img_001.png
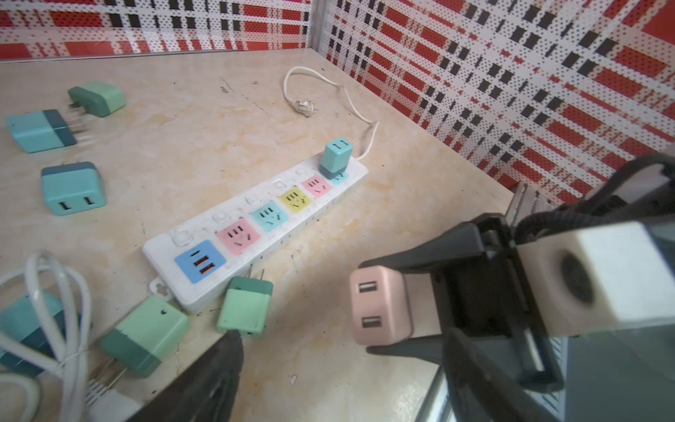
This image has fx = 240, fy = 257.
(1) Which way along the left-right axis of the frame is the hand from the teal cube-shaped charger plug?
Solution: right
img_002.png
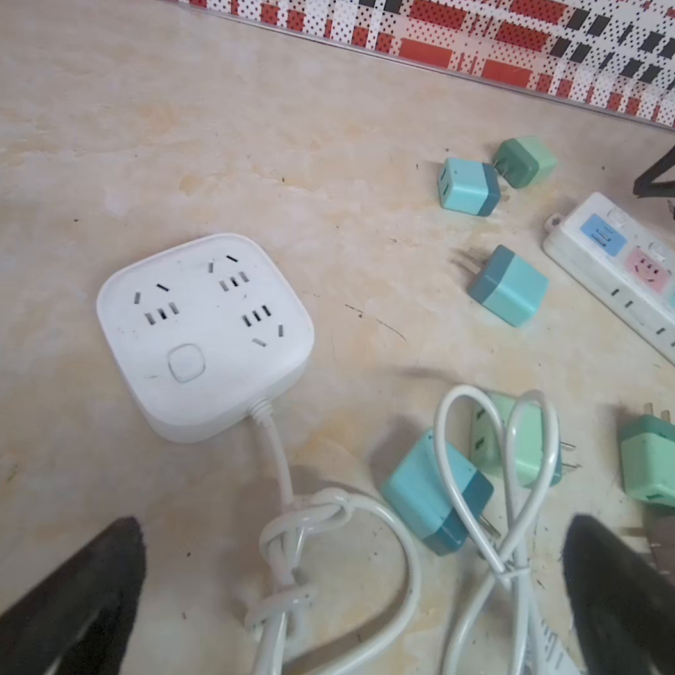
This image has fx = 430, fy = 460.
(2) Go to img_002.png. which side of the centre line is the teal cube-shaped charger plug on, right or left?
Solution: right
